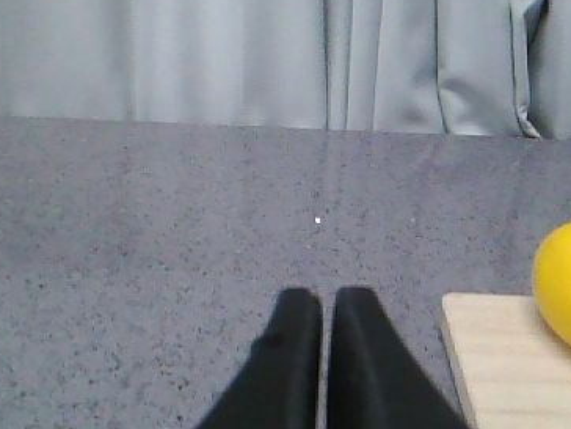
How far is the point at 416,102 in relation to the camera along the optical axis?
0.739m

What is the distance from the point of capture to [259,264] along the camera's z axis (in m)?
0.515

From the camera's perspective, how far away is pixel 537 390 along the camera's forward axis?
37.8cm

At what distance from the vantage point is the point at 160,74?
2.407 feet

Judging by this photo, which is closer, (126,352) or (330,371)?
(330,371)

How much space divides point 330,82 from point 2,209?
0.322m

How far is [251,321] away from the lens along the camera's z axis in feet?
1.497

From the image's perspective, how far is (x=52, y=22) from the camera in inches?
27.87

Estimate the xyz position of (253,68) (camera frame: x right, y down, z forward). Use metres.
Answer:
(-0.031, -0.139, 0.730)

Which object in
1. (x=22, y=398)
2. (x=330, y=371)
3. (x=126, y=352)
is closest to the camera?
(x=330, y=371)

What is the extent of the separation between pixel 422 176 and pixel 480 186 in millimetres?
49

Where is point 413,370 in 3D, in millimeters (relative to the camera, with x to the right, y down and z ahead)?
(15, 18, 91)

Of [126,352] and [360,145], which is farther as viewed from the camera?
[360,145]

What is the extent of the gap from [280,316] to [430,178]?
1.850 ft

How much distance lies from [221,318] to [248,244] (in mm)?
90

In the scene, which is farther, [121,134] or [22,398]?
[121,134]

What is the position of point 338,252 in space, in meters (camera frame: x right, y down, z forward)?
(0.036, 0.026, 0.534)

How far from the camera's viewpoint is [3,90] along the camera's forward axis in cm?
73.8

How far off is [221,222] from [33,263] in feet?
0.423

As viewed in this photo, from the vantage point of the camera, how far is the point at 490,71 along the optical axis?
712 millimetres

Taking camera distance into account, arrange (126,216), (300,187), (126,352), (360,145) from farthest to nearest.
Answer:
(360,145) > (300,187) > (126,216) > (126,352)

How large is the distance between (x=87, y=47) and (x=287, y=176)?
0.235 m

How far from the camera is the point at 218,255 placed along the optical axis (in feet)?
1.720
